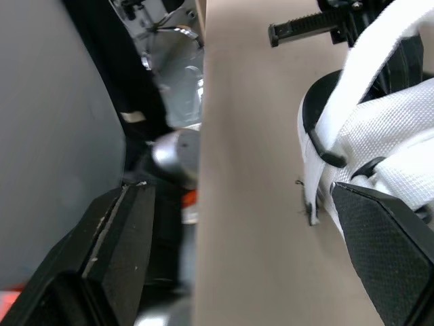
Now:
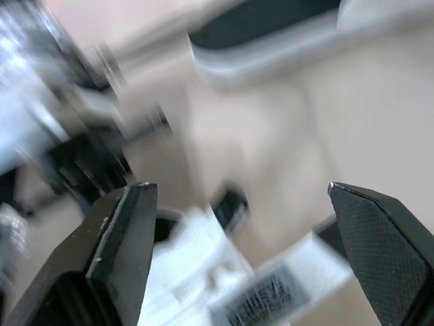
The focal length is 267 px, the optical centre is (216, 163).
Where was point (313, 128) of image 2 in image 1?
out of view
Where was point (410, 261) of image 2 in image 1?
on the gripper
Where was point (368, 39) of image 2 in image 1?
out of view
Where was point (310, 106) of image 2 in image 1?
out of view
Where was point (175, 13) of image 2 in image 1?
out of view
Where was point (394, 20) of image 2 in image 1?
out of view
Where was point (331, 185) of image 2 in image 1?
on the gripper
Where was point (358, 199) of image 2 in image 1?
on the gripper
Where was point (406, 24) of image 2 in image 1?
out of view
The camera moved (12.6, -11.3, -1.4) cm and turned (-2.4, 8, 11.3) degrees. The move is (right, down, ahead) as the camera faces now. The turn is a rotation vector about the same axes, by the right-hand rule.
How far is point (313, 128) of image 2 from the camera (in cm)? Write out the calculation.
In image 1: out of view, so can't triangulate
Depth by eye ~ 18.3 cm
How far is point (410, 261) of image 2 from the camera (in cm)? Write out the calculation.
In image 1: it moves with the camera, so can't triangulate
Depth by eye ~ 6.1 cm
